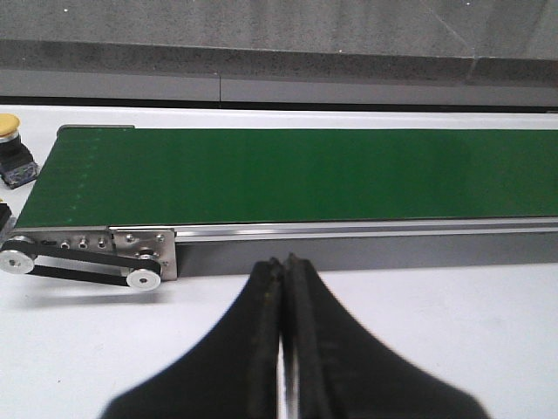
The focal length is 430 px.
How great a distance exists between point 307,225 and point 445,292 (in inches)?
6.20

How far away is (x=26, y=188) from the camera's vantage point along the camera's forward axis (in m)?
0.488

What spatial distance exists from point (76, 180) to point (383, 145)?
12.56 inches

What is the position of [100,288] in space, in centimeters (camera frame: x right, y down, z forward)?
(-16.4, 9.0, 39.3)

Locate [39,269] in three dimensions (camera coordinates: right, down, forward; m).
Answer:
(-0.196, 0.064, 0.351)

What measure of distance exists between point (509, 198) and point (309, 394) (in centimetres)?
42.1

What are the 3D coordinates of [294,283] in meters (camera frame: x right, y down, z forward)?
(0.003, 0.022, 0.103)

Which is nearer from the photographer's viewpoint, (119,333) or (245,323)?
(245,323)

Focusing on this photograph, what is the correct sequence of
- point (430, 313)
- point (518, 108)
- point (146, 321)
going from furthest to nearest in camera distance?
point (518, 108)
point (430, 313)
point (146, 321)

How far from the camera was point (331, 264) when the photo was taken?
436 mm

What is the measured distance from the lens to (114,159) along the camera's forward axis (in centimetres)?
42.8

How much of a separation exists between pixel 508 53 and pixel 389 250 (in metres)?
0.396

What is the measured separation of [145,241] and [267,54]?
33.7 cm

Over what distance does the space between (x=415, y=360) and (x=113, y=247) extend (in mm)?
273

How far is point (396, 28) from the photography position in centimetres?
69.4

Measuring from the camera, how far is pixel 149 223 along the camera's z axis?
1.199 feet

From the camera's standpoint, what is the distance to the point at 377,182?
432 mm

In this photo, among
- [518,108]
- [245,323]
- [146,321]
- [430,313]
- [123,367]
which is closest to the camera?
[245,323]

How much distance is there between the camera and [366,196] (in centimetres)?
41.3

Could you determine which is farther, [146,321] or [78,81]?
[78,81]

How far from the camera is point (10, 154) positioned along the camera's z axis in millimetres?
463

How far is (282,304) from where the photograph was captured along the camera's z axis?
0.110 meters

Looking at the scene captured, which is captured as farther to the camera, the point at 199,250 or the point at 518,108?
the point at 518,108
